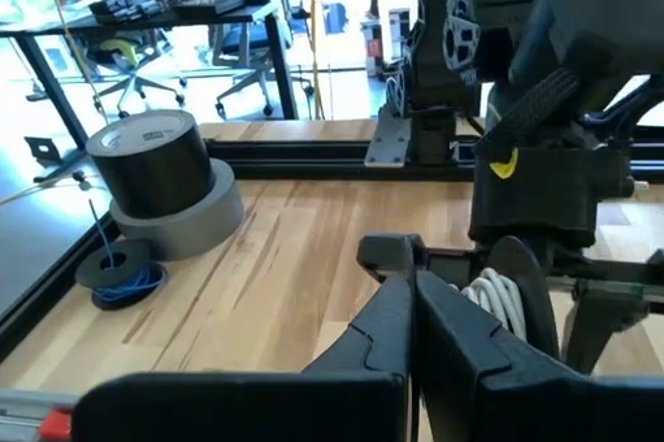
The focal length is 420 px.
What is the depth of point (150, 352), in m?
0.36
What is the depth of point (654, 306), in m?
0.20
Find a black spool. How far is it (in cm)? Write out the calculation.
Location: (146, 150)
Opposite edges: (106, 182), (204, 144)
Span in the image = sqrt((204 - 106)^2 + (182 - 144)^2) = 105 px
True span: about 10.0 cm
Depth = focal length * true span / span in the image = 420 * 10.0 / 105 = 40.0 cm
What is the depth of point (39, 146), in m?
2.64
